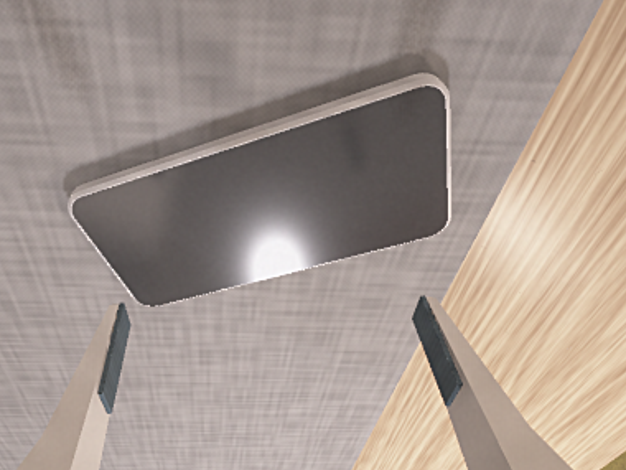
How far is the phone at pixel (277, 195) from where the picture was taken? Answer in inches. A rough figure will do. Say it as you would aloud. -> seven inches
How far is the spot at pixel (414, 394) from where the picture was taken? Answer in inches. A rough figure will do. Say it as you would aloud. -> thirteen inches
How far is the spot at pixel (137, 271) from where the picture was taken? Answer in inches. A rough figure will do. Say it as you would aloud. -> eight inches
